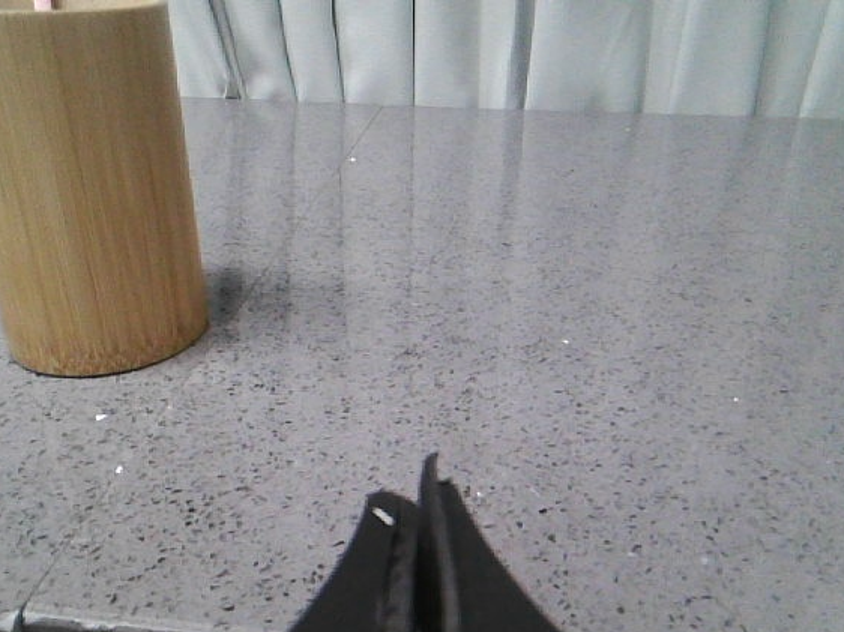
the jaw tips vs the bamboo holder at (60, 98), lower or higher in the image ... lower
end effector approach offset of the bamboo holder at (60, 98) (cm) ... 15
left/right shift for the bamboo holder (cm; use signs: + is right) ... -11
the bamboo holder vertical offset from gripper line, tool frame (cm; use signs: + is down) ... -6
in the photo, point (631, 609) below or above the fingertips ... below
